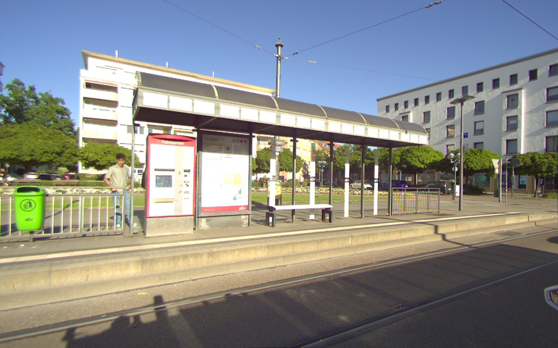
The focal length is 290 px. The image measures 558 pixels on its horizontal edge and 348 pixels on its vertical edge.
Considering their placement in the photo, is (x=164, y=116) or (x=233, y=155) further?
(x=233, y=155)

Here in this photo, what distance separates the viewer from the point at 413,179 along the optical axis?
143ft

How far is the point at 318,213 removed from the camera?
9669mm

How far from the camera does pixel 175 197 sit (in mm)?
5695

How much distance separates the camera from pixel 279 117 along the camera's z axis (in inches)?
236

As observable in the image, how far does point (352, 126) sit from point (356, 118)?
27 centimetres

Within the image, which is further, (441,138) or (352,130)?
(441,138)

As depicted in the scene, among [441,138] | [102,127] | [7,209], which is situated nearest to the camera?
[7,209]

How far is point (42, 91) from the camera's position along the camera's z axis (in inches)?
2468

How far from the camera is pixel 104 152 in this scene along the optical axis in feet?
95.5

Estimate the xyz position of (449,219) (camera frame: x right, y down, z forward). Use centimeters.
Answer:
(493, 121, 837)

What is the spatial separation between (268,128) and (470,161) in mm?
35026

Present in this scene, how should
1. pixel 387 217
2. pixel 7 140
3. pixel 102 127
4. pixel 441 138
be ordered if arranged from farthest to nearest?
1. pixel 441 138
2. pixel 102 127
3. pixel 7 140
4. pixel 387 217

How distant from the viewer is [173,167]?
5.69 metres

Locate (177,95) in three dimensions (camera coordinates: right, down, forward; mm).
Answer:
(-1796, -1353, 4970)

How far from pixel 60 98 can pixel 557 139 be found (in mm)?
89510

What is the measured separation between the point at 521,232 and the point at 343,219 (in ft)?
17.7

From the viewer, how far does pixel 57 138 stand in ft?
91.5

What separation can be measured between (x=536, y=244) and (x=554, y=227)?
3.94m

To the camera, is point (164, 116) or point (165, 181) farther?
point (164, 116)

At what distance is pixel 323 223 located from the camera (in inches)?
283

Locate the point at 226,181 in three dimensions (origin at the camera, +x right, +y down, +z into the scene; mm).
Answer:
(-1275, 128, 6706)

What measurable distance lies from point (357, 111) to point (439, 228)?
3.76 metres
